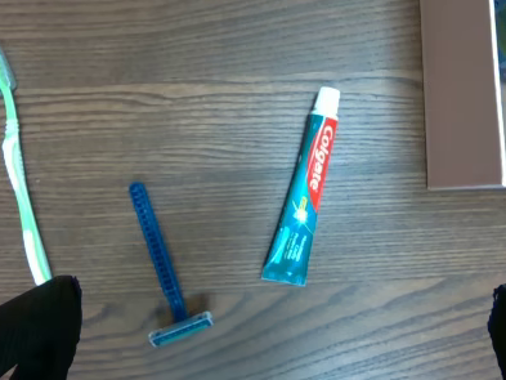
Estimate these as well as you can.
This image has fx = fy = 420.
Please estimate how far the blue razor located at <188, 326> lies ahead of the gripper tips along its pointing axis.
A) 133 mm B) 379 mm C) 224 mm
Answer: A
Is the toothpaste tube located at <289, 259> beyond where the jaws end up after a 77 mm advance along their pointing direction?
A) No B) Yes
Answer: B
State whether the blue razor located at <188, 326> appears left or right of the gripper.
A) right B) left
Answer: B
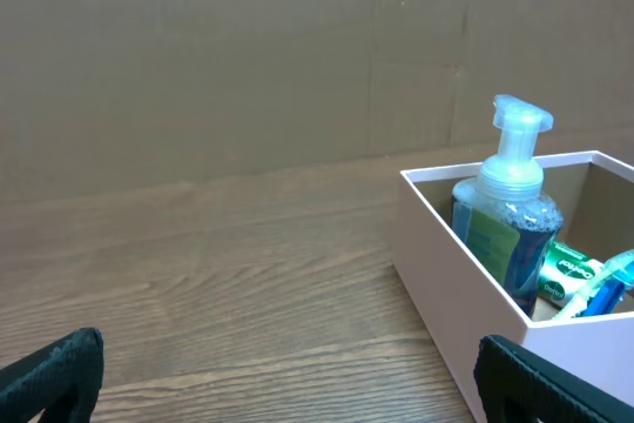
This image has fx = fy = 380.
Please estimate how far the bottle located at <506, 225> lies ahead of the gripper tips along its pointing axis.
A) 93 mm B) 307 mm C) 169 mm
Answer: C
State whether the bottle located at <506, 225> appears left or right of the gripper.
A) right B) left
Answer: A
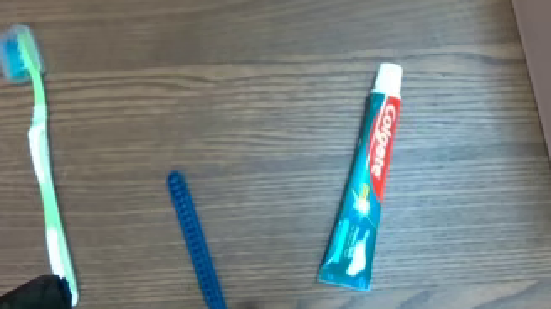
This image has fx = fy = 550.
Please estimate how far the toothpaste tube located at <348, 259> lies ahead of the gripper tips along its pointing axis.
A) 272 mm B) 192 mm C) 96 mm D) 135 mm
Answer: B
State whether the green toothbrush located at <15, 42> appears left or right of the gripper.
A) left B) right
Answer: A
